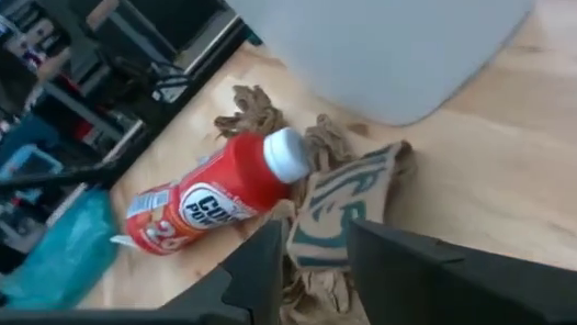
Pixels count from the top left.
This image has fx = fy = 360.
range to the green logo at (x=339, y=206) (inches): 7.5
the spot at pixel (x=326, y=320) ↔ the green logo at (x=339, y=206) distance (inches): 2.4
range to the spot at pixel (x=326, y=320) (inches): 7.4
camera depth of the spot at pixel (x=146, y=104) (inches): 24.1
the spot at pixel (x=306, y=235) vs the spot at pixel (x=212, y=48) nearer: spot at pixel (x=306, y=235)
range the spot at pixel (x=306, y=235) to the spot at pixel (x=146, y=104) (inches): 20.3
